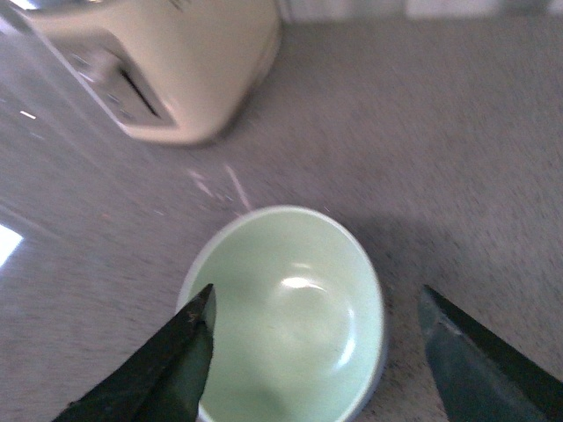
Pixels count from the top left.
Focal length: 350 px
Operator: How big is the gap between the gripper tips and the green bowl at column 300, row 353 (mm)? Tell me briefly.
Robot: Looks like 174 mm.
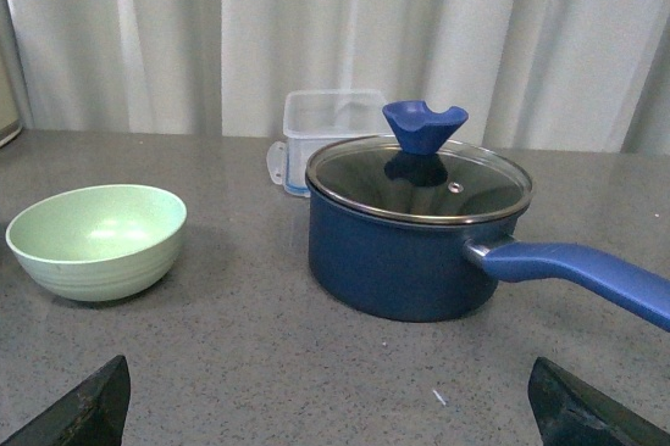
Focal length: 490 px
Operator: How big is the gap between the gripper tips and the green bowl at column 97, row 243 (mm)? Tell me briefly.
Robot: Looks like 376 mm.
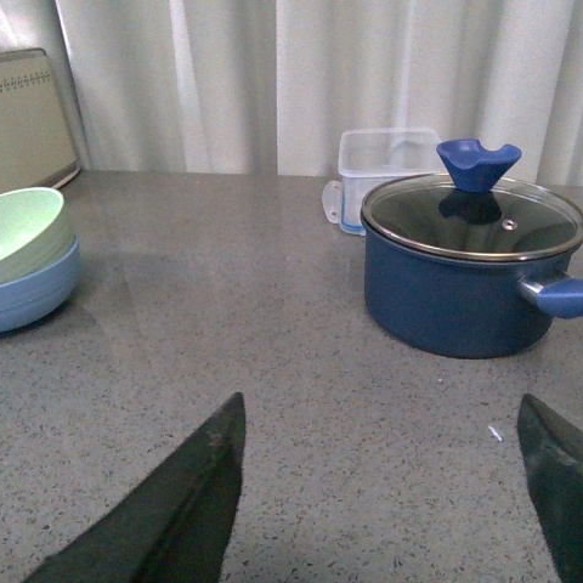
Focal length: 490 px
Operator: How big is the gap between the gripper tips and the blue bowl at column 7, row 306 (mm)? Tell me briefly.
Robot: Looks like 360 mm.
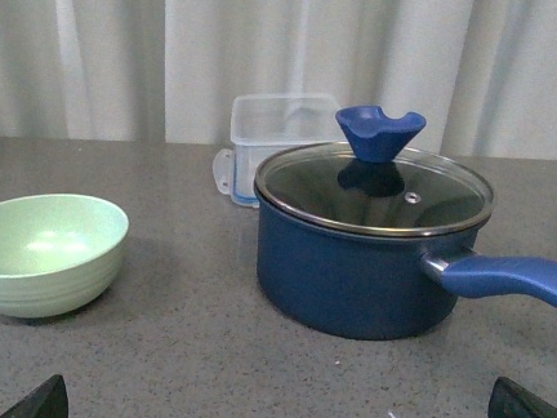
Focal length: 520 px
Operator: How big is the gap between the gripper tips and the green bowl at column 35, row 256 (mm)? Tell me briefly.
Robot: Looks like 376 mm.
